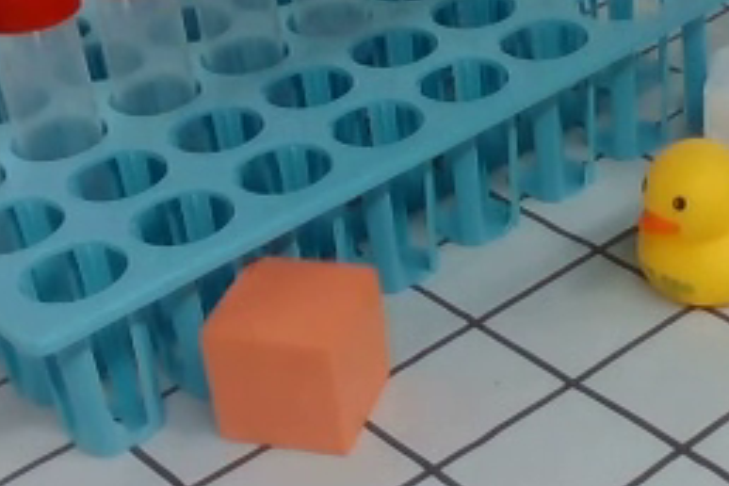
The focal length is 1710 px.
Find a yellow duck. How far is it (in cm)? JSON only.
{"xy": [727, 230], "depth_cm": 47.4}
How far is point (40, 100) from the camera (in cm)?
47.7
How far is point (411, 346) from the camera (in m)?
0.475
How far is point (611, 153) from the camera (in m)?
0.553
